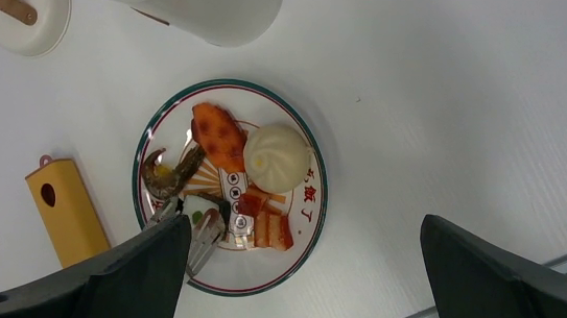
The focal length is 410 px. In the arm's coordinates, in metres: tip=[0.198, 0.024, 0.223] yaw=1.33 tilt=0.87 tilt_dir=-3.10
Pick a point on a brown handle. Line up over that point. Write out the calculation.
Brown handle: at (23, 11)
Where the gripper would land: (385, 184)
Gap right in the image ≈ -0.369 m
Gap up in the image ≈ 0.178 m
Image right, in the arm's axes = (cos(yaw), sin(yaw)) = (cos(1.33), sin(1.33)) = (0.238, 0.971)
Image up, in the arm's axes = (-sin(yaw), cos(yaw)) = (-0.971, 0.238)
Move = gap right · image right + gap up · image up = -0.369 · (0.238, 0.971) + 0.178 · (-0.971, 0.238) = (-0.261, -0.316) m
New position = tip + move = (0.198, 0.024) + (-0.261, -0.316) = (-0.063, -0.292) m
Length of the move = √((-0.261)² + (-0.316)²) = 0.410 m
Lined up before the move (within 0.02 m)? 0.410 ≥ 0.02, so no
